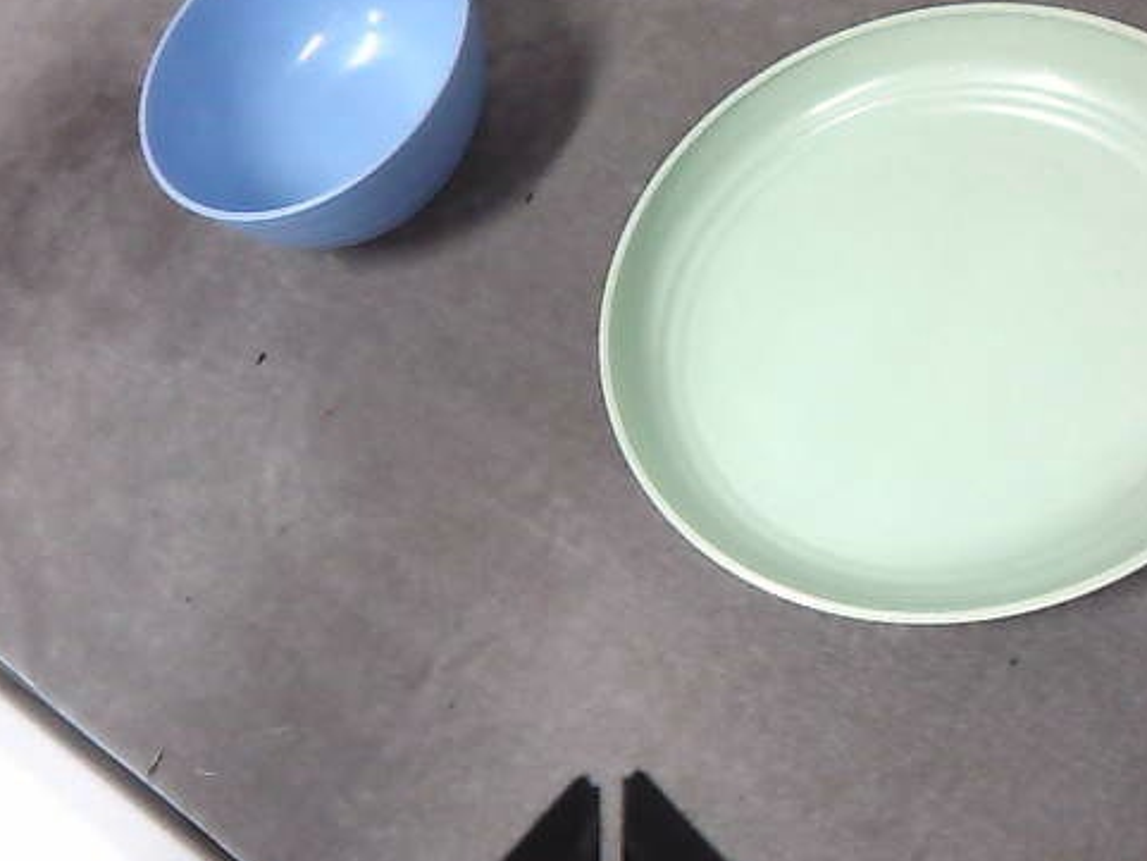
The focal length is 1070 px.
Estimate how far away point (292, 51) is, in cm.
44.1
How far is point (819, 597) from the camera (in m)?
0.305
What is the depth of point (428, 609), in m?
0.366
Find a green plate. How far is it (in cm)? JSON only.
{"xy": [964, 299], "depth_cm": 33.7}
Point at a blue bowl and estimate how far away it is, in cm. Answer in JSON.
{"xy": [308, 108], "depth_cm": 44.2}
